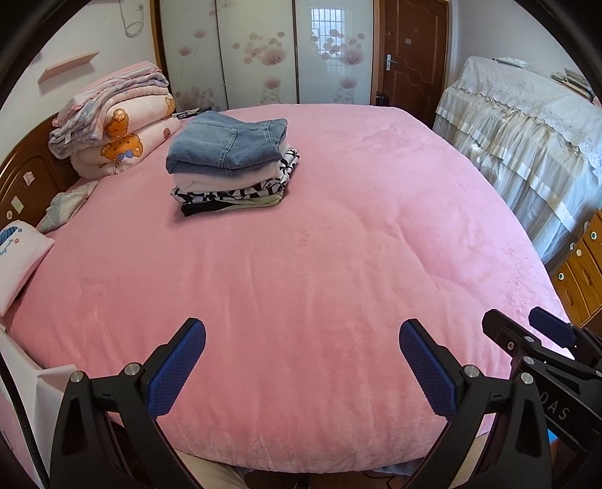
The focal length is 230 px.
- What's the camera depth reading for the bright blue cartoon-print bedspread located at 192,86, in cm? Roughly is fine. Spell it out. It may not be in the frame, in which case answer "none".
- none
- Compare pixel 240,176 with pixel 315,87: which one is closer to the camera?
- pixel 240,176
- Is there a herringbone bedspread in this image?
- no
- What's the distance to pixel 207,118 from the camera position, in cm? Roughly is fine. Spell it out.
- fifty-four centimetres
